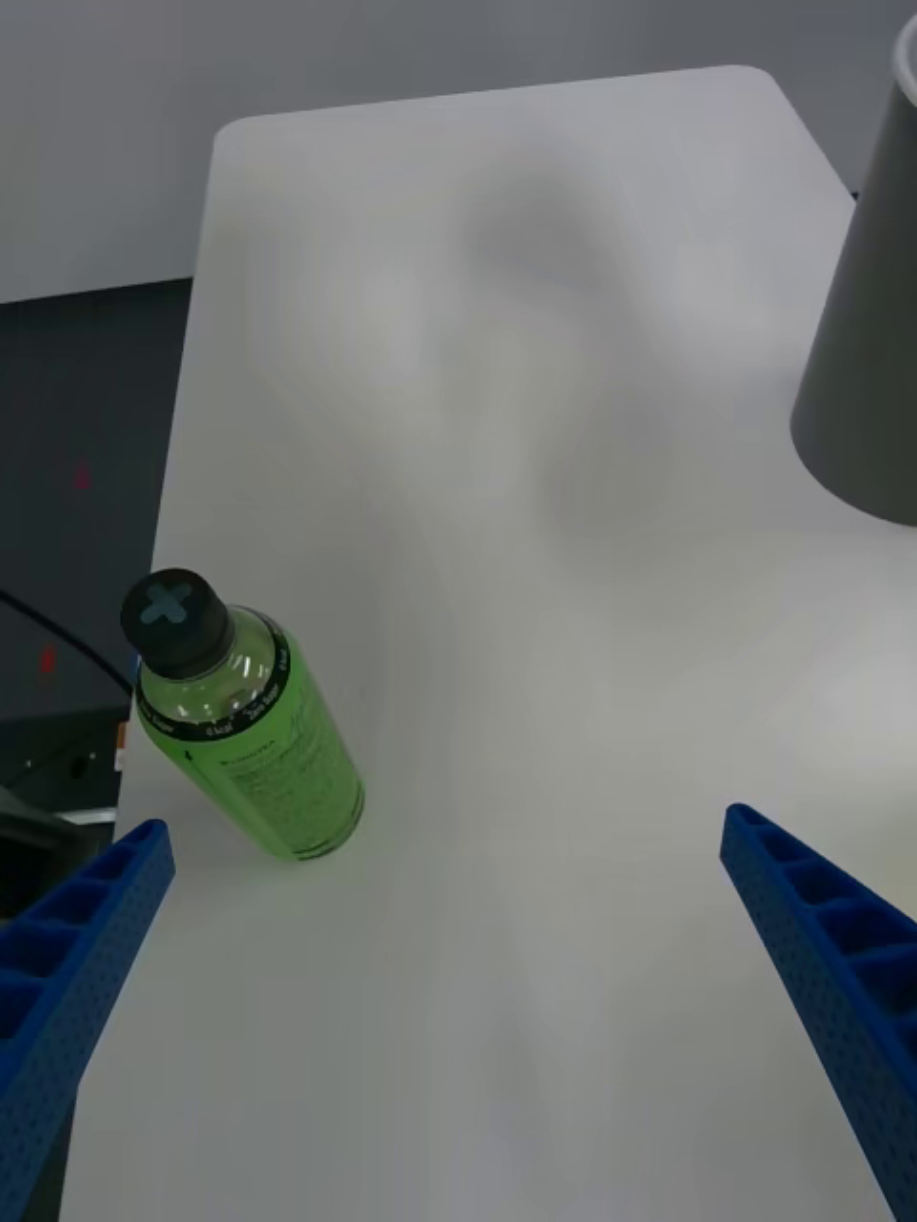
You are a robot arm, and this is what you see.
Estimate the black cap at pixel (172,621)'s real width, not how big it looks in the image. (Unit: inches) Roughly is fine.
I'd estimate 1 in.
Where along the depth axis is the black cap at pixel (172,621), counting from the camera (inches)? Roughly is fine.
Roughly 9 in.
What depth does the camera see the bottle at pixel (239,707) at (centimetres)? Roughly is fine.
The bottle at pixel (239,707) sits about 26 cm away.
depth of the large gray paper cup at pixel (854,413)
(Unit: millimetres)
450 mm, roughly.
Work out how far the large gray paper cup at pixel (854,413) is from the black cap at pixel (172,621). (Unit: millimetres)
About 415 mm apart.
